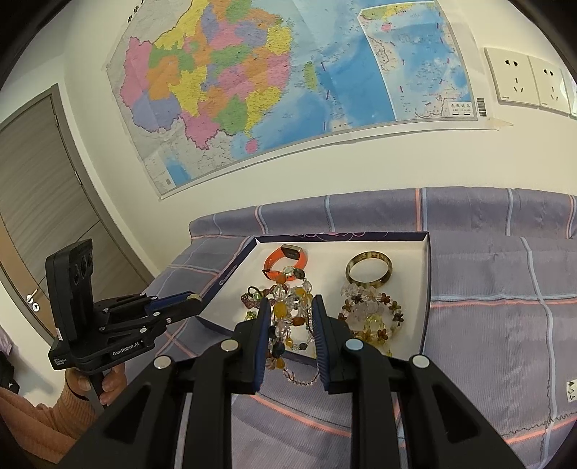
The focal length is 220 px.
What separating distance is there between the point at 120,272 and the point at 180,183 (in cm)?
101.1

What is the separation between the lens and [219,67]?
0.30 m

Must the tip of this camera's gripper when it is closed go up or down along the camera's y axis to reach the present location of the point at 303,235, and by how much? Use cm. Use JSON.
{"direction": "up", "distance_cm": 5.9}

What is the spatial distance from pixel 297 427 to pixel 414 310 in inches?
6.57

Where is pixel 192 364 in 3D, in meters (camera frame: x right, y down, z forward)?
(-0.037, 0.043, 0.069)

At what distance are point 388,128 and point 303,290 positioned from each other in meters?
0.29

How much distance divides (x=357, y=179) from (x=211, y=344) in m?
0.35

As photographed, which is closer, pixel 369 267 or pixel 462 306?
pixel 462 306

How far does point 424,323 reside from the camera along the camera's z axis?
169 millimetres

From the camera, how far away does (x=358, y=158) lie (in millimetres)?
331

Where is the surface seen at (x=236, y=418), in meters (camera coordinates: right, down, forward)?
(-0.056, 0.176, 0.177)

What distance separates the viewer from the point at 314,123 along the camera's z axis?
323mm

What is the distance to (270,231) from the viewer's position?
19.40 inches

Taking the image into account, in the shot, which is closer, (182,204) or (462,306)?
(462,306)

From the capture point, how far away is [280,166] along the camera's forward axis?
0.41 m

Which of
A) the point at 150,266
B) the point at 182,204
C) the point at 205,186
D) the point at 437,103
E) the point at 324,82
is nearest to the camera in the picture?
the point at 437,103

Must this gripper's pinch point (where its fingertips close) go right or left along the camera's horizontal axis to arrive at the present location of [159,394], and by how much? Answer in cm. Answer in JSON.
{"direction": "left", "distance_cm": 4.0}

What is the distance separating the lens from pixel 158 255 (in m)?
1.15

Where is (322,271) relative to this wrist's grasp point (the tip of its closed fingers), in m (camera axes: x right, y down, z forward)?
(0.045, -0.006, 0.181)

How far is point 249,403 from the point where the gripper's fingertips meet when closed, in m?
0.14

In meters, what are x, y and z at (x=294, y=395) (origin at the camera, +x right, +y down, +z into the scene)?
(0.004, 0.143, 0.184)

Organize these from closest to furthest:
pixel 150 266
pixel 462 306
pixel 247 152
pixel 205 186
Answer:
pixel 462 306 → pixel 247 152 → pixel 205 186 → pixel 150 266

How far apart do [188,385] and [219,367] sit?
1.5cm

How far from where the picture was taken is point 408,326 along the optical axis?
19.3 centimetres

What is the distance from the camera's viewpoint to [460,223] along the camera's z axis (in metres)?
0.28

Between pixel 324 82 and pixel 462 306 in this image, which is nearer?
pixel 462 306

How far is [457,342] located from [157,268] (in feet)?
5.30
